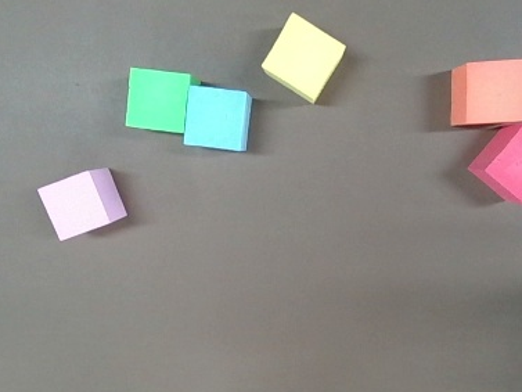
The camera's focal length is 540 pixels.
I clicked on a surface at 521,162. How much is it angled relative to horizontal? 1°
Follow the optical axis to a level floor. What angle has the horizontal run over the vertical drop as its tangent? 7°
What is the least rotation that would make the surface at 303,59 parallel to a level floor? 0°
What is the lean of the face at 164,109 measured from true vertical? 90°
